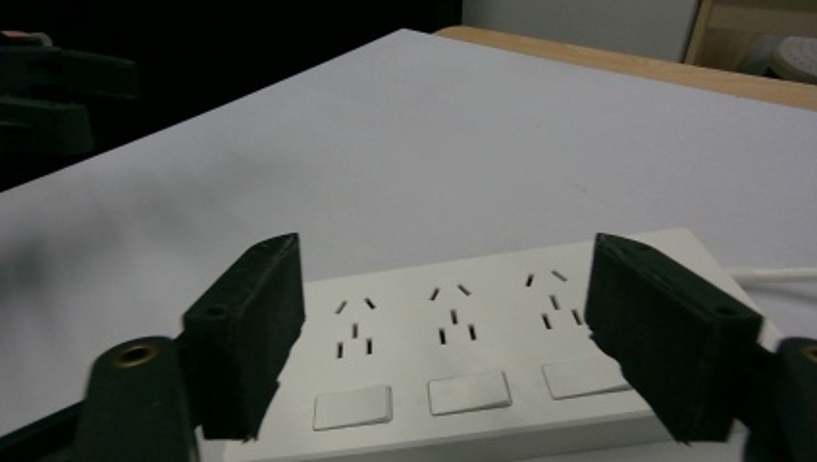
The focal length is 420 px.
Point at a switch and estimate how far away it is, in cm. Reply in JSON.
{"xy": [353, 409], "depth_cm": 15.6}
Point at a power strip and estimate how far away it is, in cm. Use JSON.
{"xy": [449, 368], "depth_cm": 16.4}
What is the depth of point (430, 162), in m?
0.321
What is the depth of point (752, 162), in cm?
26.9
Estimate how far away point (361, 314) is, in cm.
19.0
